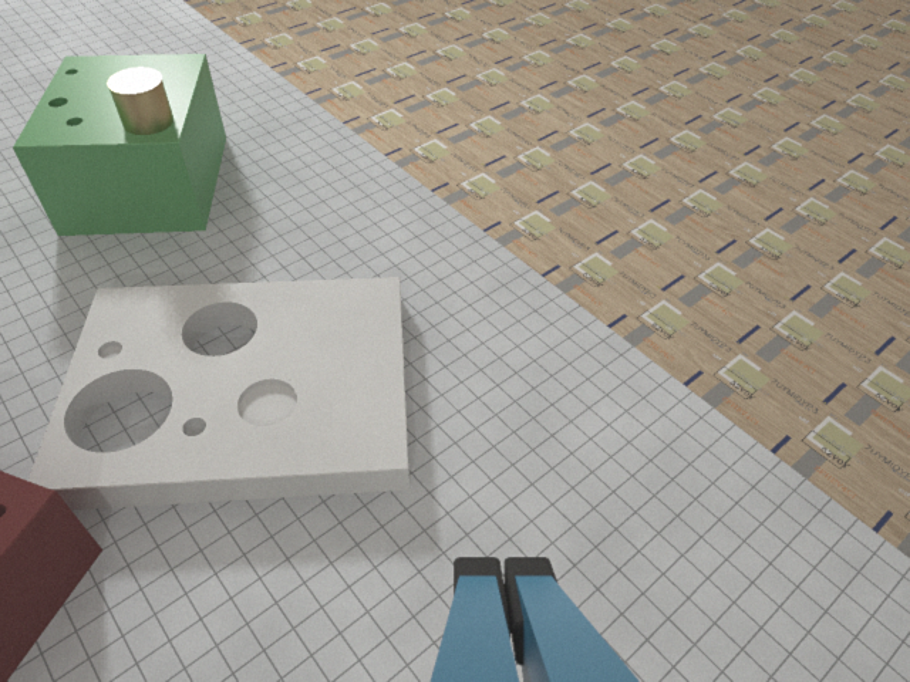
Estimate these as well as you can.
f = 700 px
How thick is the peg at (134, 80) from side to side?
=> 0.028 m
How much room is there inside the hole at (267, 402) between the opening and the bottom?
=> 0.004 m
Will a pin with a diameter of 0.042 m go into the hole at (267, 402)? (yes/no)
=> no
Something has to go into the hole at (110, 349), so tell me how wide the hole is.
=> 0.011 m
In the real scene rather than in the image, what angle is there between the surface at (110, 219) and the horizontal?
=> 90 deg
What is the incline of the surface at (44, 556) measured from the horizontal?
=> 90 deg
